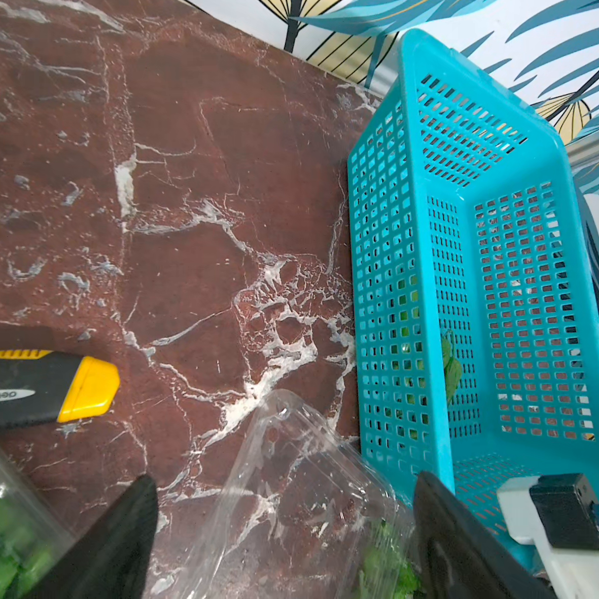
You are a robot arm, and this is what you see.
1. How much lateral travel brings the tool tip in line with the yellow-black utility knife, in m? No need to be exact.
0.13 m left
2. Is the separation between the teal basket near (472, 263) and the tool tip below 0.87 m? Write 1 for yes and 0 for no.
1
3. How much farther forward along the approach axis is the yellow-black utility knife than the fingertips, in m? No need to be exact.
0.07 m
